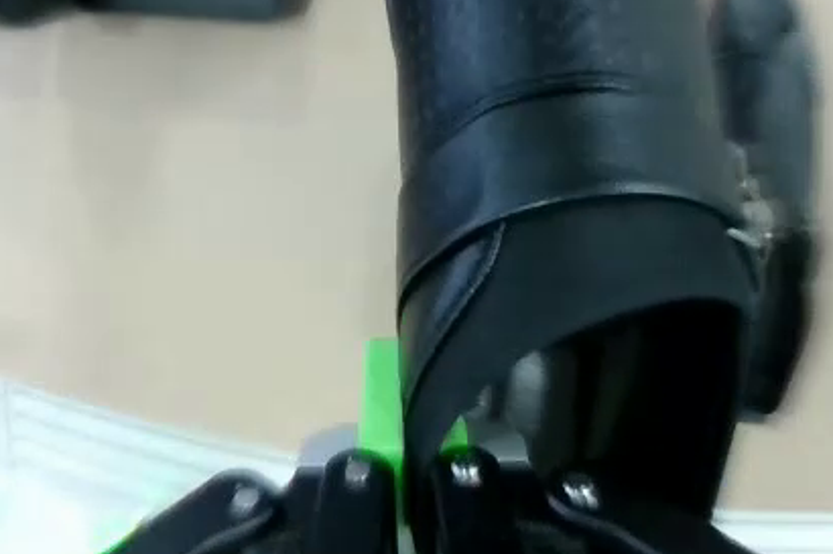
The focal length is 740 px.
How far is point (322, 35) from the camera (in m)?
0.502
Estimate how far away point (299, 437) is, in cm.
52.0
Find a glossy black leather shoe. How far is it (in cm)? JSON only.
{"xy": [567, 208], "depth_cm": 10.9}
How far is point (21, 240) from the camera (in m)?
0.574
